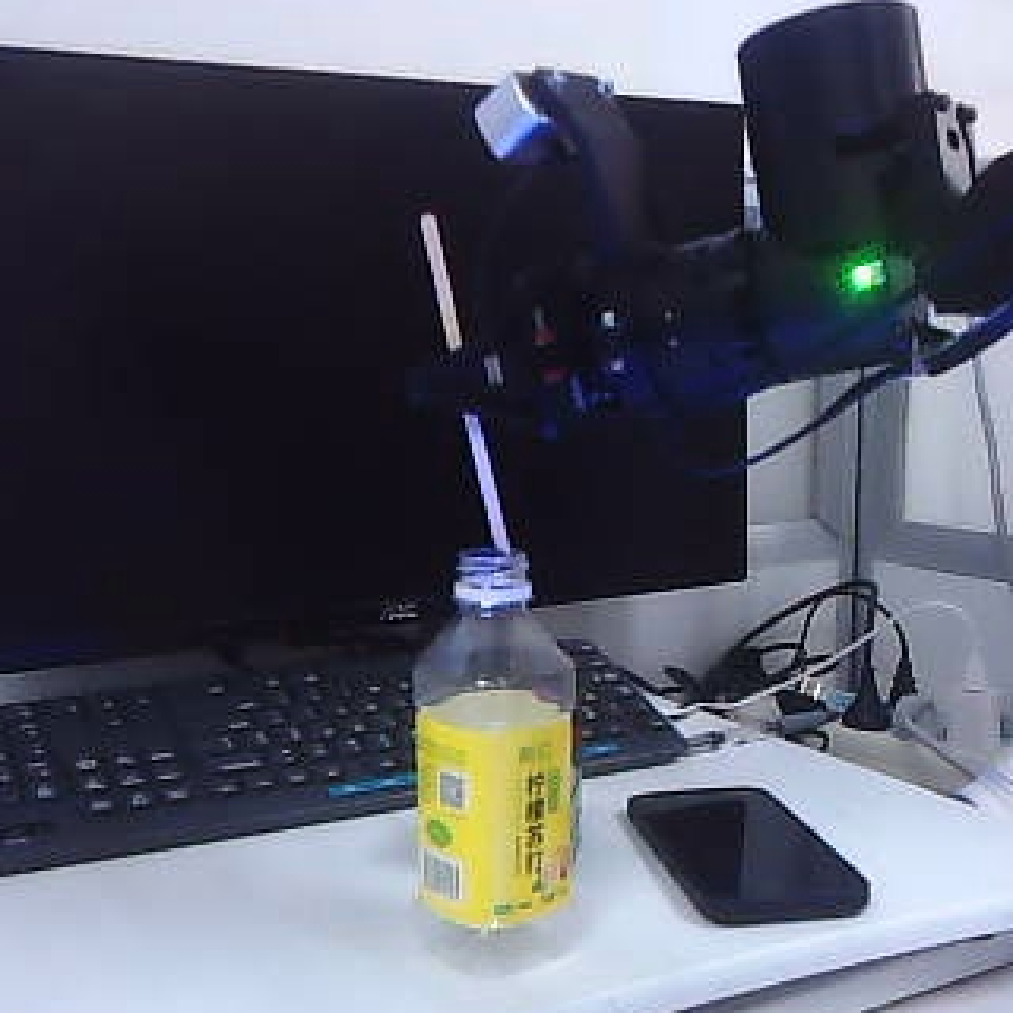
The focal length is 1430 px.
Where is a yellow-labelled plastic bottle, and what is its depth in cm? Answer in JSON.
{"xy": [492, 682], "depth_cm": 58.2}
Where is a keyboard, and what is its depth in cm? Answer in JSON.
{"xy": [220, 755], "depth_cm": 79.8}
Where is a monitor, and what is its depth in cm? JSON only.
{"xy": [156, 292], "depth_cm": 79.6}
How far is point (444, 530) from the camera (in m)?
0.910
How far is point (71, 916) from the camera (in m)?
0.659
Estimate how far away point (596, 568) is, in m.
0.973
